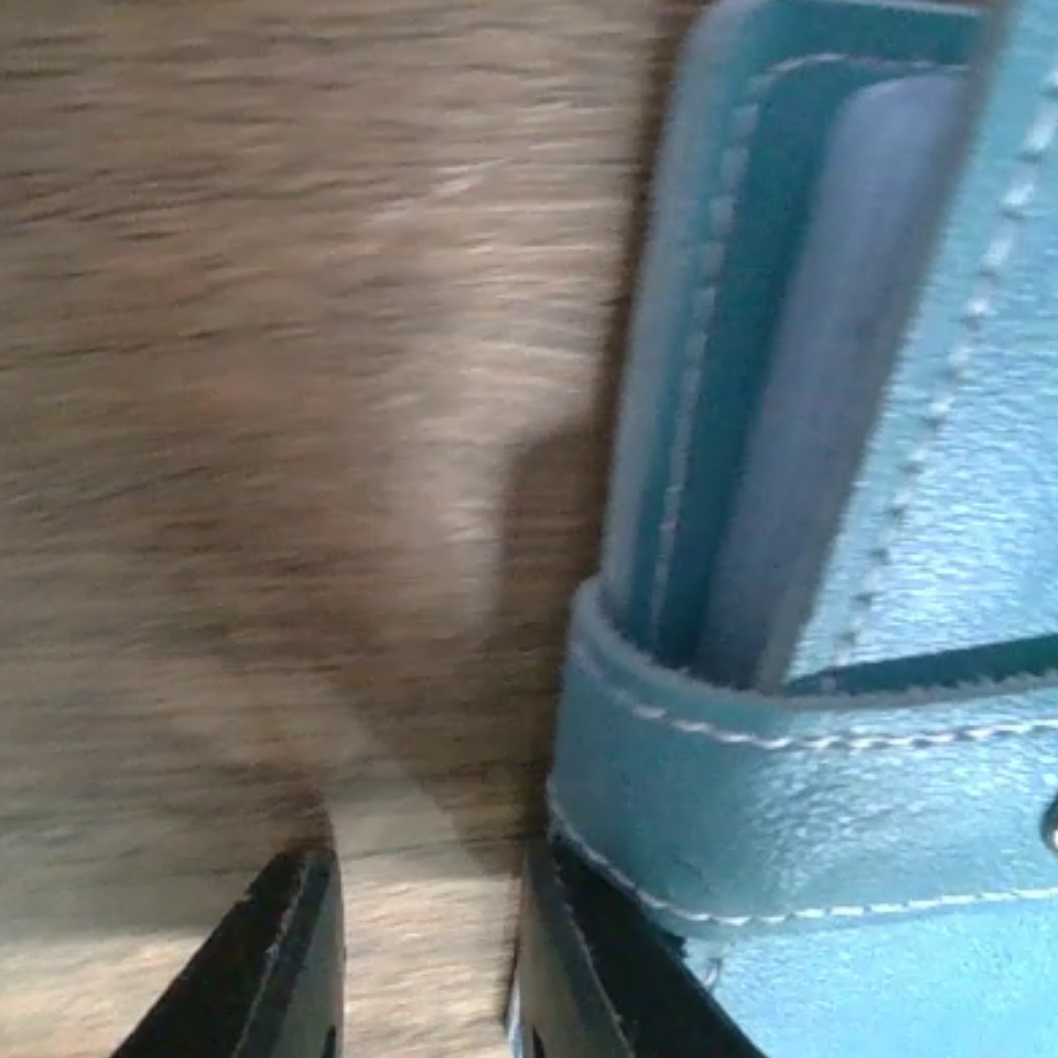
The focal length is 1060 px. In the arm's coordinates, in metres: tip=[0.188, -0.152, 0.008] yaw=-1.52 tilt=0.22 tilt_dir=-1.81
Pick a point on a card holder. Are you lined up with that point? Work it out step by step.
Card holder: pixel (918, 731)
Spot straight below the gripper: (424, 873)
Error right in the picture ≈ 0.029 m
Error up in the picture ≈ 0.031 m
Picture right, in the arm's axes = (cos(yaw), sin(yaw)) = (cos(-1.52), sin(-1.52)) = (0.051, -0.999)
Picture up, in the arm's axes = (-sin(yaw), cos(yaw)) = (0.999, 0.051)
Move = error right × picture right + error up × picture up = 0.029 × (0.051, -0.999) + 0.031 × (0.999, 0.051) = (0.032, -0.027) m
Goal = tip + move = (0.188, -0.152) + (0.032, -0.027) = (0.220, -0.179) m
Length of the move = √(0.032² + (-0.027)²) = 0.042 m
Lined up (within 0.02 m)? 0.042 ≥ 0.02, so no
